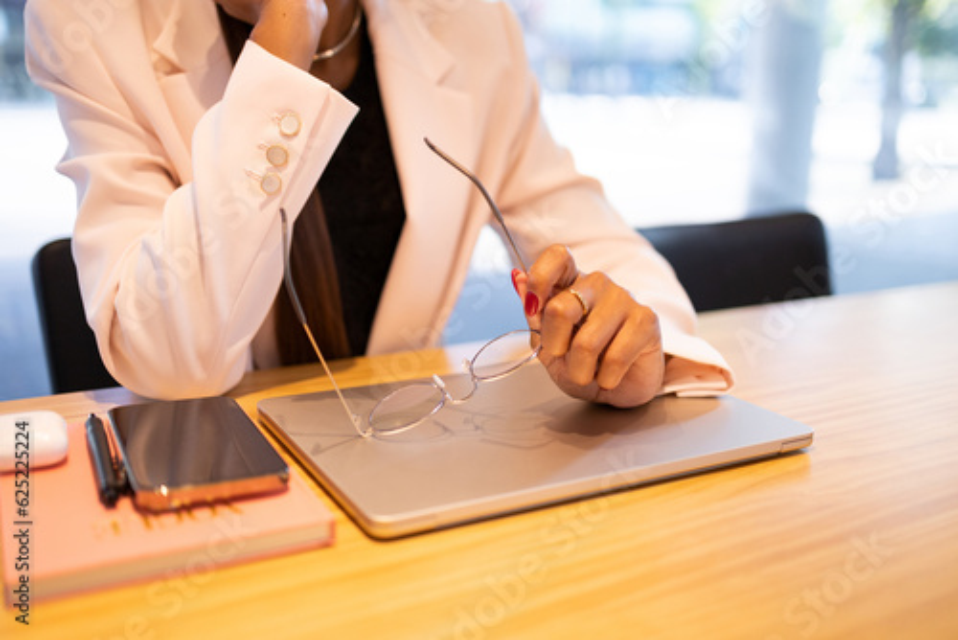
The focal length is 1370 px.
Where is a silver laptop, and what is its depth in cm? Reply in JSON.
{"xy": [512, 451], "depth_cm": 73.8}
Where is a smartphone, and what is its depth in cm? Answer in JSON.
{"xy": [194, 453], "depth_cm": 69.8}
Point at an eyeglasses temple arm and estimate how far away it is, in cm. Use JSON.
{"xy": [309, 334], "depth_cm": 79.5}
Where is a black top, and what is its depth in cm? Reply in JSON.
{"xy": [364, 204], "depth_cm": 113.5}
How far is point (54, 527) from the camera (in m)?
0.64
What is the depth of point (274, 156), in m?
0.86
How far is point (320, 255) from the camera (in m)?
1.04
